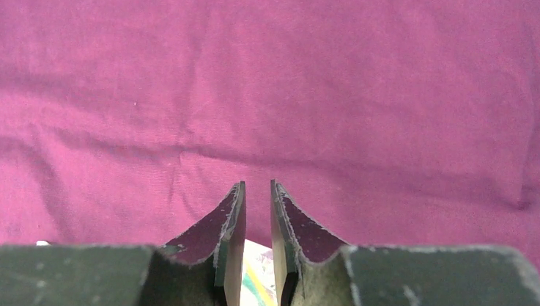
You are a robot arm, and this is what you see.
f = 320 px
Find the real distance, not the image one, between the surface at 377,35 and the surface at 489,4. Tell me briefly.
~8.3 centimeters
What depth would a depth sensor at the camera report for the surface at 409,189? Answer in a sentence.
I'd say 23.2 centimeters.
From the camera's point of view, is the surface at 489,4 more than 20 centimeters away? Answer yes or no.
yes
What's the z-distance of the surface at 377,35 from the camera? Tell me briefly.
24.7 centimeters.
